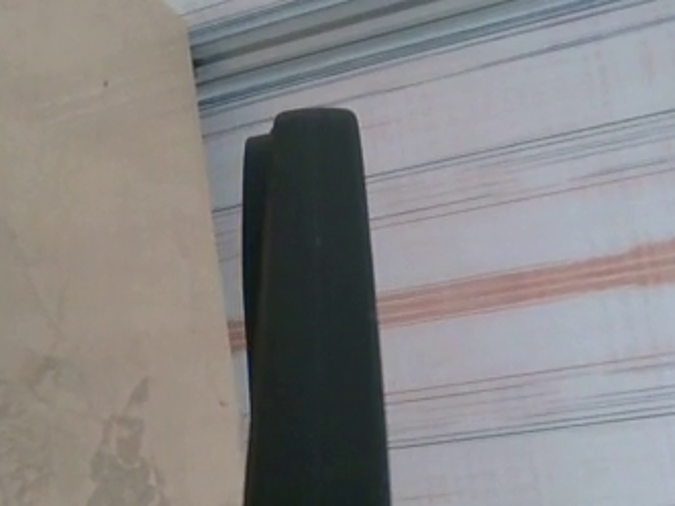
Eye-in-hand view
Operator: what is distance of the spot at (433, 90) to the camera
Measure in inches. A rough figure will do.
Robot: approximately 28 inches
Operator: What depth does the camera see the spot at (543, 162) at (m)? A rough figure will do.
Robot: approximately 0.68 meters
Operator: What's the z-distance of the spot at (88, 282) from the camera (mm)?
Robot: approximately 469 millimeters
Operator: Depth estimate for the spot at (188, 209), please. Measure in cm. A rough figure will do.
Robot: approximately 63 centimeters
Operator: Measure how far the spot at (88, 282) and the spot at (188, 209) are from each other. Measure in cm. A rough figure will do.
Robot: approximately 18 centimeters
